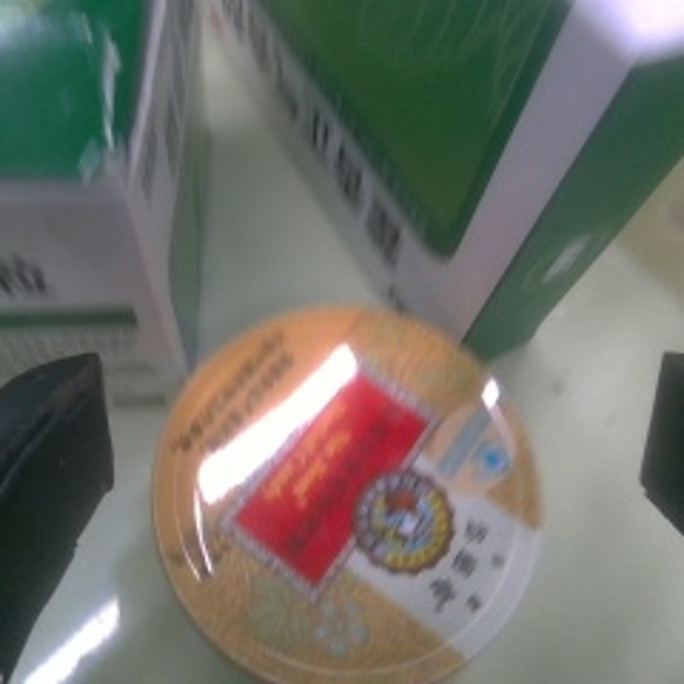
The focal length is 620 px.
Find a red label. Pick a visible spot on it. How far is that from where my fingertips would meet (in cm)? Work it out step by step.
Where the fingertips would meet: pixel (366, 383), depth ≈ 11.4 cm
Red label: pixel (360, 434), depth ≈ 11.3 cm
Forward = object depth - fingertip depth = 11.3 - 11.4 = -0.1 cm
Right of the fingertips ≈ -0.1 cm
Down from the fingertips ≈ 0.9 cm
Distance = √(forward² + right² + down²) = √((-0.1)² + (-0.1)² + 0.9²) = 0.9 cm
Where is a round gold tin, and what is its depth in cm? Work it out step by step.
Pixel: (349, 491)
Edge pixels: (155, 494), (537, 494)
Apparent span = 537 - 155 = 382 px
Actual span ≈ 6.8 cm
Depth = focal length · actual span / apparent span = 620 · 6.8 / 382 = 11.0 cm
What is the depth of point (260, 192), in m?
0.17
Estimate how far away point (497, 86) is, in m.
0.08
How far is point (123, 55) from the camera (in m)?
0.08
